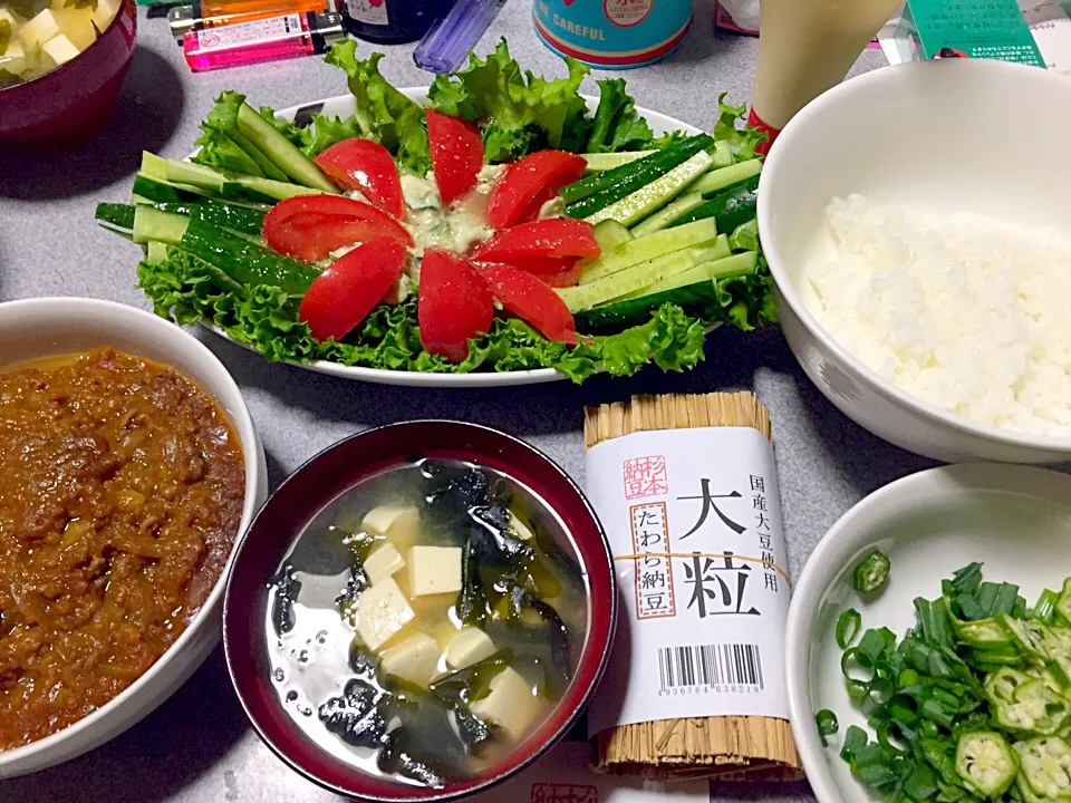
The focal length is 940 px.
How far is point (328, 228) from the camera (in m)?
0.38
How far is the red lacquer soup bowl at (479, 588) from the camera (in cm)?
29.0
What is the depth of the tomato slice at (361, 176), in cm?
39.2
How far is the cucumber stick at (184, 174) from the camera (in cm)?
39.0
